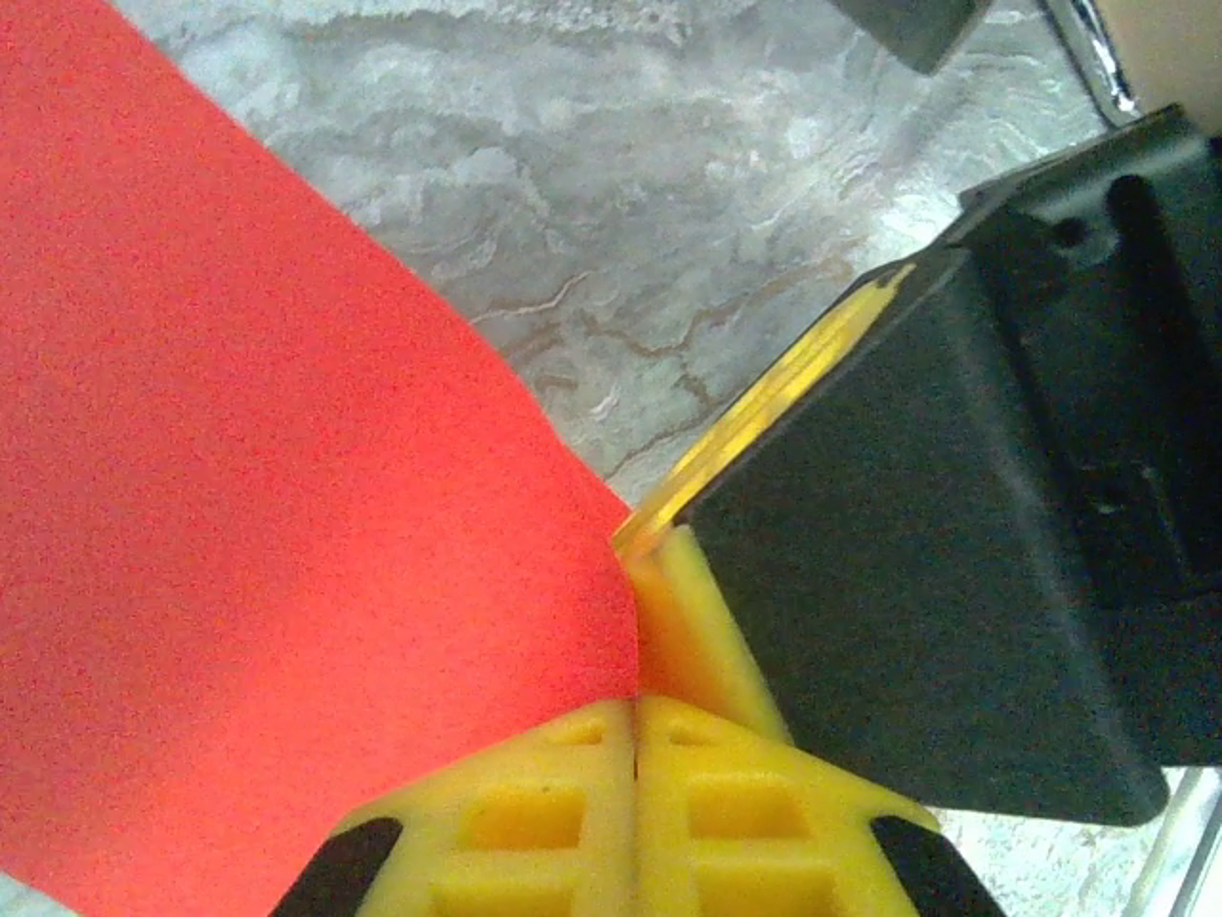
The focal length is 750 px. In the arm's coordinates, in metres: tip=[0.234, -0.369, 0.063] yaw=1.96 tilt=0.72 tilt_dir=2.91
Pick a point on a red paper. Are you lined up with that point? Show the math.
Red paper: at (308, 564)
Going straight down, the gripper lands at: (516, 683)
Gap right in the image ~ -0.035 m
Gap up in the image ~ 0.022 m
Image right, in the arm's axes = (cos(yaw), sin(yaw)) = (cos(1.96), sin(1.96)) = (-0.379, 0.925)
Image up, in the arm's axes = (-sin(yaw), cos(yaw)) = (-0.925, -0.379)
Move = gap right * image right + gap up * image up = -0.035 * (-0.379, 0.925) + 0.022 * (-0.925, -0.379) = (-0.007, -0.041) m
New position = tip + move = (0.234, -0.369) + (-0.007, -0.041) = (0.227, -0.410) m
Distance to move = sqrt((-0.007)**2 + (-0.041)**2) = 0.042 m
Lined up (within 0.02 m)? 0.042 >= 0.02, so no
